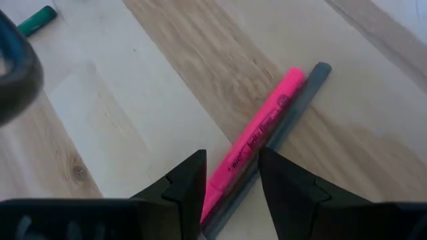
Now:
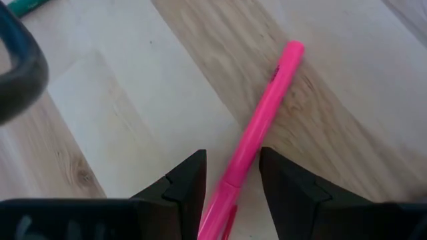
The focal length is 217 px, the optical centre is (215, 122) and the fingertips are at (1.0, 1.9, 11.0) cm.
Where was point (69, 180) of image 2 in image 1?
[66, 176]
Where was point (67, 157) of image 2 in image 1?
[64, 155]
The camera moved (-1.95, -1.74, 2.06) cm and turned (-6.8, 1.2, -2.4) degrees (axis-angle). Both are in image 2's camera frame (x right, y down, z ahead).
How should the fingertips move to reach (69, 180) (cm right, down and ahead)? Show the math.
Match in image 1: (66, 176)
Lens distortion: small
Corrected for the turn = (66, 176) rotated by (6.8, -1.2, 2.4) degrees = (61, 144)
Shift in y = 144 − 180 = -36 px
Pixels from centre = 144 − 122 = 22 px
Depth = (focal length × move down − pixels from centre × move ahead) ÷ shift = (217 × (-1.74) − 22 × 2.06) ÷ (-36) = (-377.58 − 45.32) ÷ (-36) = -422.9 ÷ (-36) = 11.7 cm
Right of the camera = (x − centre x) × depth ÷ focal length = (69 − 215) × 11.7 ÷ 217 = -7.9 cm
Down from the camera = (y − centre y) × depth ÷ focal length = (180 − 122) × 11.7 ÷ 217 = 3.1 cm
From the fingertips = (right, down, depth) − fingertips = (-7.9, 3.1, 11.7) − (1.0, 1.9, 11.0) = (-8.9, 1.2, 0.7) cm
Between the fingers? no
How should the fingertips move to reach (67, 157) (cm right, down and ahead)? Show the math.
Match in image 1: (64, 155)
Lens distortion: small
Corrected for the turn = (64, 155) rotated by (6.8, -1.2, 2.4) degrees = (58, 123)
Shift in y = 123 − 157 = -34 px
Pixels from centre = 123 − 122 = 1 px
Depth = (focal length × move down − pixels from centre × move ahead) ÷ shift = (217 × (-1.74) − 1 × 2.06) ÷ (-34) = (-377.58 − 2.06) ÷ (-34) = -379.64 ÷ (-34) = 11.2 cm
Right of the camera = (x − centre x) × depth ÷ focal length = (67 − 215) × 11.2 ÷ 217 = -7.6 cm
Down from the camera = (y − centre y) × depth ÷ focal length = (157 − 122) × 11.2 ÷ 217 = 1.8 cm
From the fingertips = (right, down, depth) − fingertips = (-7.6, 1.8, 11.2) − (1.0, 1.9, 11.0) = (-8.6, -0.1, 0.2) cm
Between the fingers? no
